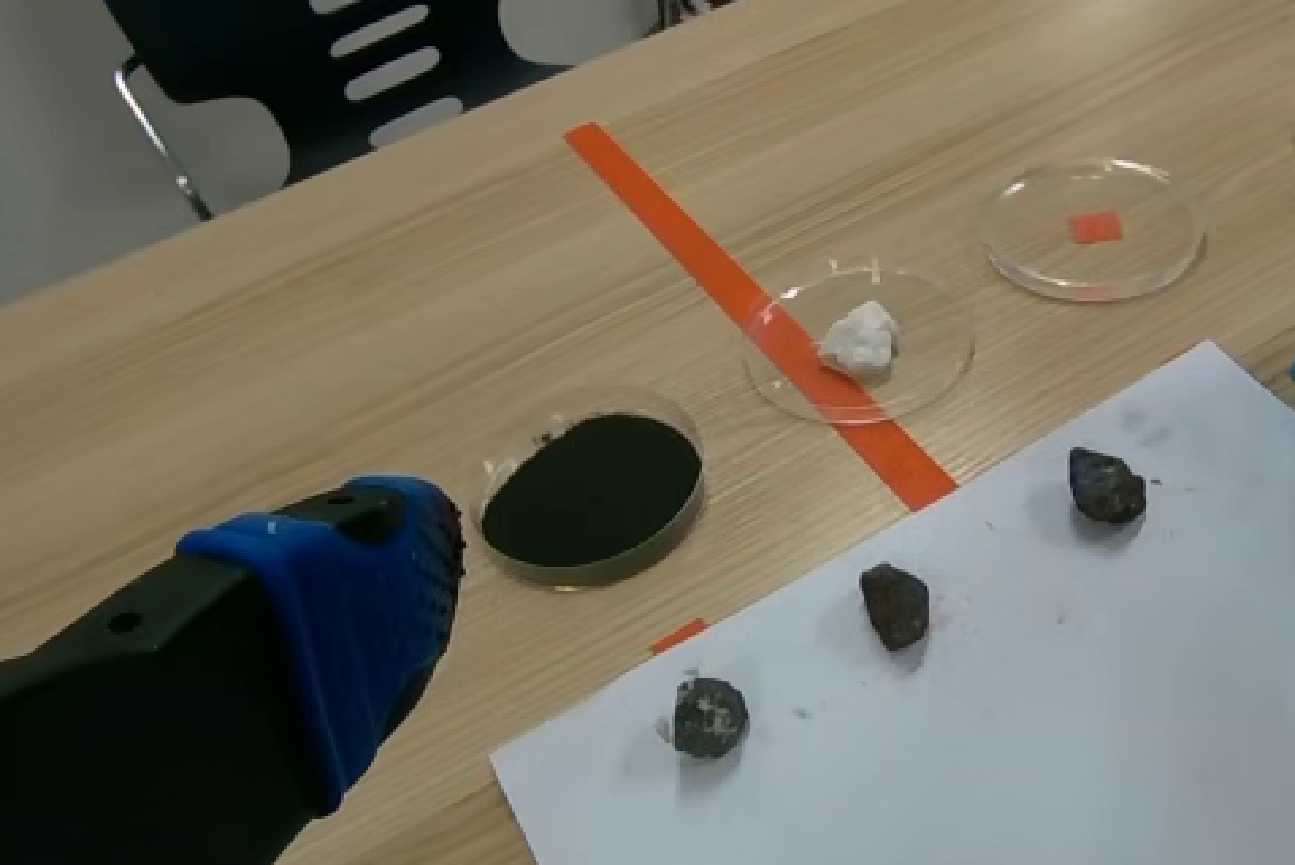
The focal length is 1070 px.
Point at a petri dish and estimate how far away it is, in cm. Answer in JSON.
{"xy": [1082, 231], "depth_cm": 45.8}
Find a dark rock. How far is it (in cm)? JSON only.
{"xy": [1106, 489], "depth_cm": 34.8}
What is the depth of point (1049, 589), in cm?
34.6
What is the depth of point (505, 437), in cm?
42.4
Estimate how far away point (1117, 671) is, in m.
0.324
